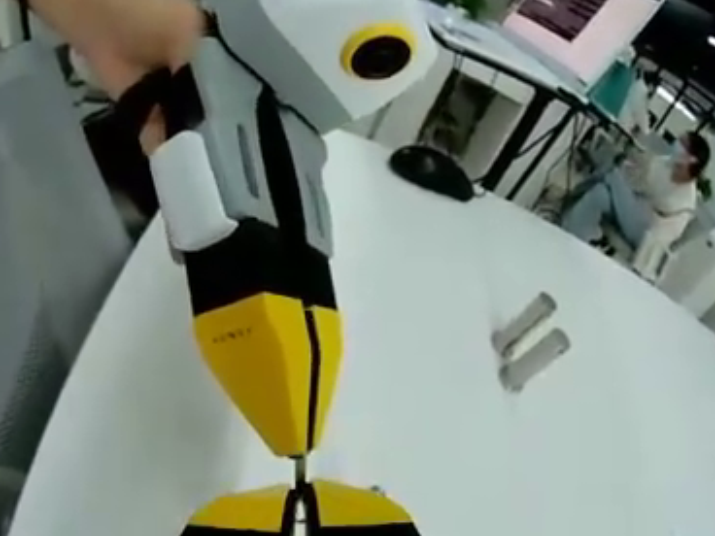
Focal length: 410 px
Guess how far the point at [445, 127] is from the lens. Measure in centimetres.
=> 246.2 centimetres
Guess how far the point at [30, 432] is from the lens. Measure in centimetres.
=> 18.0 centimetres
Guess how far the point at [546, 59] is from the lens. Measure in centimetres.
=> 59.2 centimetres
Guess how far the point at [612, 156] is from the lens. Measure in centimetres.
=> 229.6 centimetres
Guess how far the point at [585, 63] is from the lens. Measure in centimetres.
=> 51.8 centimetres
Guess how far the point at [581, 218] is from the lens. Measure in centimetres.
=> 188.7 centimetres
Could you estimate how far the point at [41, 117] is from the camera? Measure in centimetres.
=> 16.8 centimetres
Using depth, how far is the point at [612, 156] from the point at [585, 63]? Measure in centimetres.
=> 227.8 centimetres
